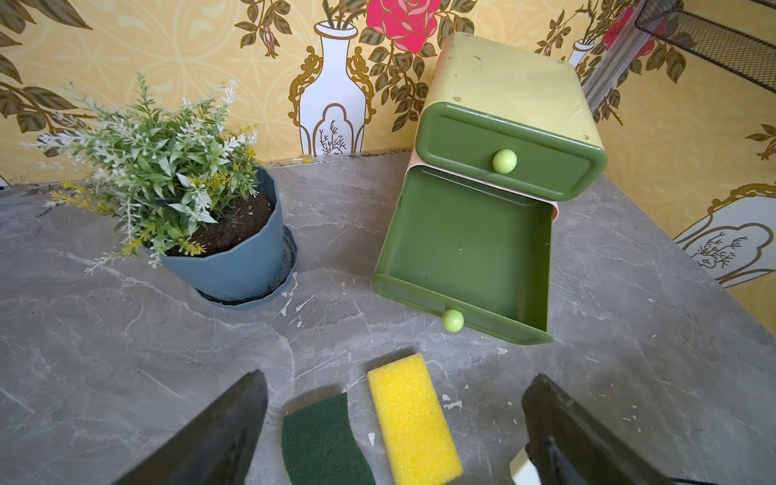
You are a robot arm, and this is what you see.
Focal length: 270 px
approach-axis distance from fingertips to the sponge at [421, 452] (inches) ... 3.6
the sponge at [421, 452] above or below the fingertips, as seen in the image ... below
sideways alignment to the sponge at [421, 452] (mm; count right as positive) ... 32
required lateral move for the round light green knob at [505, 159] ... right
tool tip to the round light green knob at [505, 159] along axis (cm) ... 22.7
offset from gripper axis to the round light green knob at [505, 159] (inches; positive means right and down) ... [4.8, -1.0]
